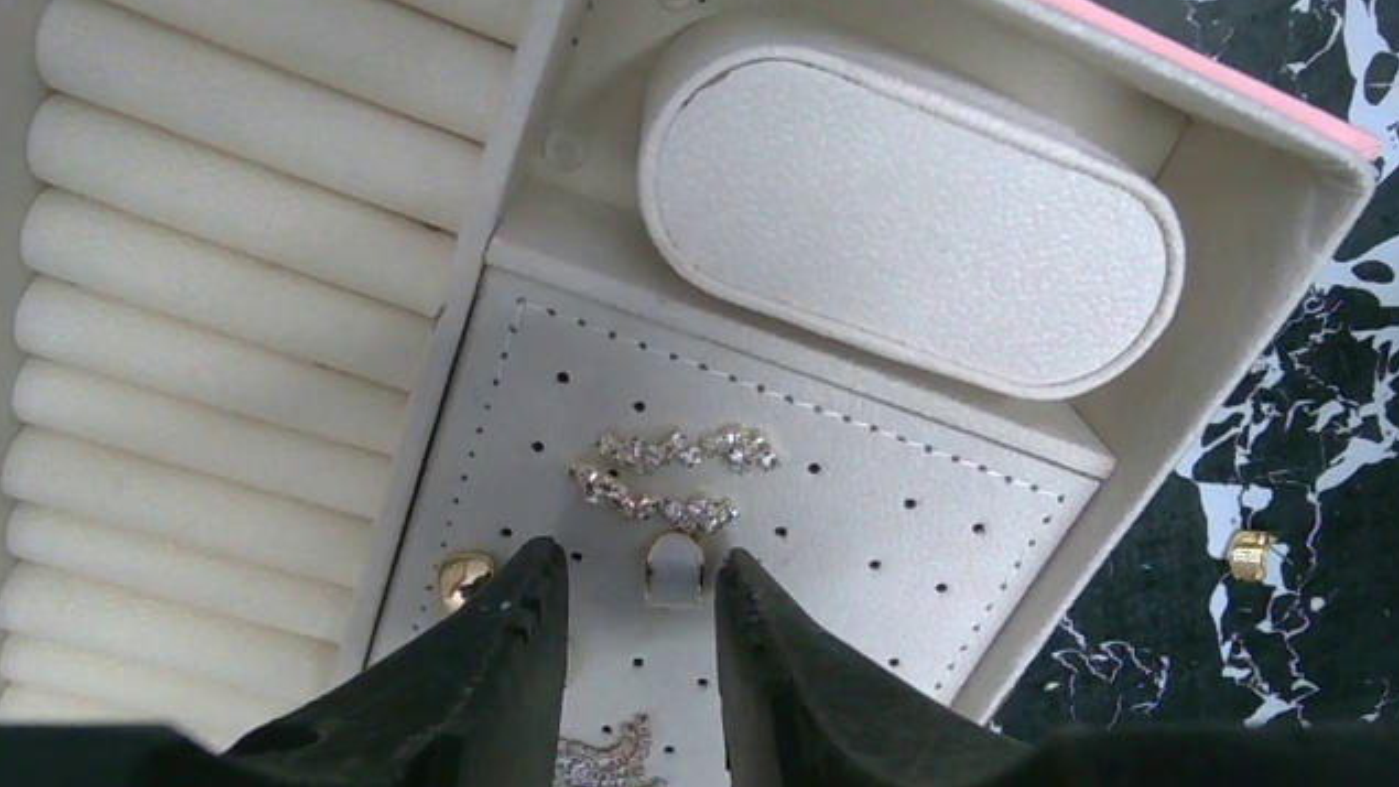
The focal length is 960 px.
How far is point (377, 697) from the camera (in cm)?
8.4
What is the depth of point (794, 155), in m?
0.113
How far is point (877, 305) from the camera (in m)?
0.122
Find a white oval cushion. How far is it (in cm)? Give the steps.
Pixel: (866, 199)
Opposite edges: (646, 121), (1172, 305)
Span in the image = √((1172 - 646)² + (305 - 121)²) = 557 px
Actual span ≈ 7.1 cm
Depth = focal length · actual span / span in the image = 960 · 7.1 / 557 = 12.2 cm
